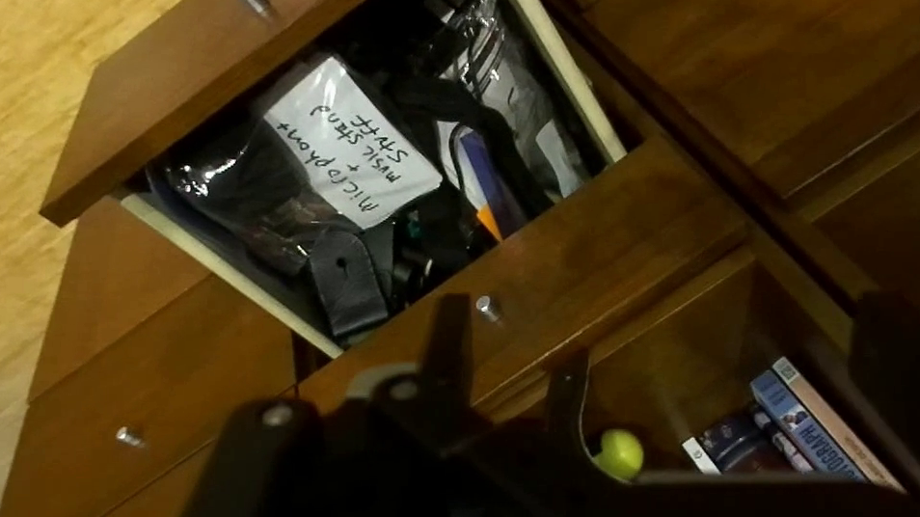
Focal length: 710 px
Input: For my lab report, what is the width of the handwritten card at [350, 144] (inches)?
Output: 2.9 inches.
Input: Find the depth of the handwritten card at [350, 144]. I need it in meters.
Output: 0.496 meters.
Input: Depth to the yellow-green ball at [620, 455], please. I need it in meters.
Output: 0.513 meters.
